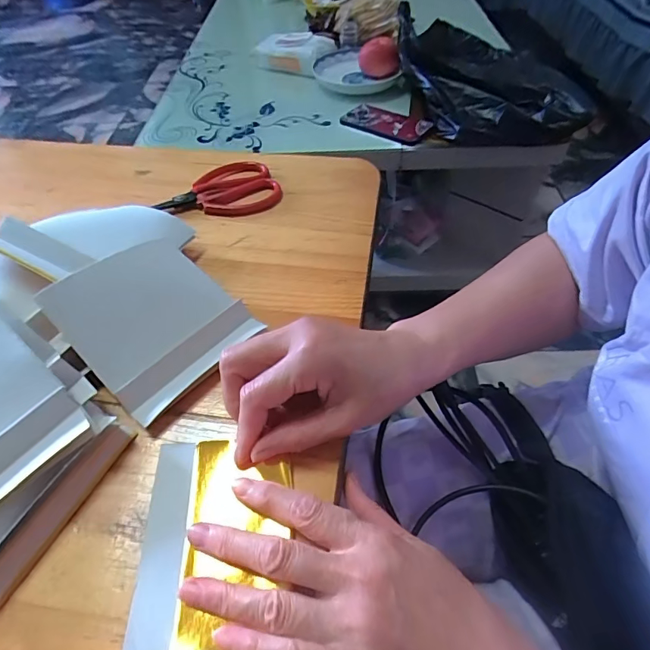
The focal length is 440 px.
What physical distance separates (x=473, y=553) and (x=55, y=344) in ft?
1.209

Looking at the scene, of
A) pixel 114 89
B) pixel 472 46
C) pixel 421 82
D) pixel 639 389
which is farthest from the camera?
pixel 114 89

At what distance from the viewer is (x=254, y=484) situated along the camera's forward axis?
0.265 m

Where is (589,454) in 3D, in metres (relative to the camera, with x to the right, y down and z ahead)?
(0.235, 0.115, 0.389)

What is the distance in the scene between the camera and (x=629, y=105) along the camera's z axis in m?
1.322

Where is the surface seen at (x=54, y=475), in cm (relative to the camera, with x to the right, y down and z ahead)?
(-16.1, 9.0, 26.1)

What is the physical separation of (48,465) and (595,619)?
0.353 m

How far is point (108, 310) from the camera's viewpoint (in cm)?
32.6

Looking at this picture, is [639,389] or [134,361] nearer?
[639,389]

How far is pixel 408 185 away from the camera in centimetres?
107.6

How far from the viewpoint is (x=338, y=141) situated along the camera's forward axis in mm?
811

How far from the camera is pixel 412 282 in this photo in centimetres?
104.9

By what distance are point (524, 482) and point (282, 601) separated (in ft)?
0.682

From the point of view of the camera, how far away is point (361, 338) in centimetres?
28.2

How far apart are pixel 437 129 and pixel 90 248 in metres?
0.667

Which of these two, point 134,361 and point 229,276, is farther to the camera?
point 229,276

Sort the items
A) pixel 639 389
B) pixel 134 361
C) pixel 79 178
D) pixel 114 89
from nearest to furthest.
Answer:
pixel 639 389
pixel 134 361
pixel 79 178
pixel 114 89

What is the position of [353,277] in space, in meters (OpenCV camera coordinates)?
(0.025, -0.042, 0.391)

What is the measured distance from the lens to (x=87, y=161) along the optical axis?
523 millimetres

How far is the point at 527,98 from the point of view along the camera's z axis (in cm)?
77.7

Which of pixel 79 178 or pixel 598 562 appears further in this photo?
pixel 79 178

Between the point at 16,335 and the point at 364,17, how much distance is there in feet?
3.708

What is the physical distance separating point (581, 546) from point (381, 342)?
197mm
